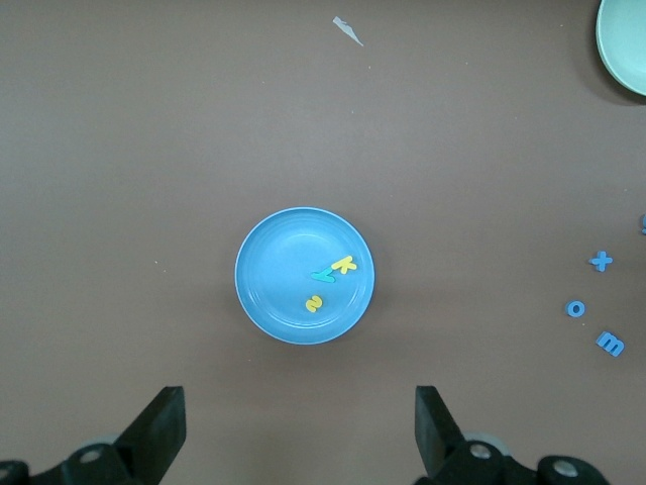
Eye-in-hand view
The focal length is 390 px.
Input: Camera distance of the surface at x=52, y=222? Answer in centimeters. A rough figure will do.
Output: 57 cm or so.
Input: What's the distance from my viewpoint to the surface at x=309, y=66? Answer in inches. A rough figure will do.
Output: Somewhere near 21 in.
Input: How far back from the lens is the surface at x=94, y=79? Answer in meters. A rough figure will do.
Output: Roughly 0.55 m from the viewpoint.
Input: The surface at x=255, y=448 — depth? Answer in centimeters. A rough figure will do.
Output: 61 cm.
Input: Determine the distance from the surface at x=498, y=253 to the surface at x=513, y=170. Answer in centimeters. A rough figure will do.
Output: Best guess: 12 cm.
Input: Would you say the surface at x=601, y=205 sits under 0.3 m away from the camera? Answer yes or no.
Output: no
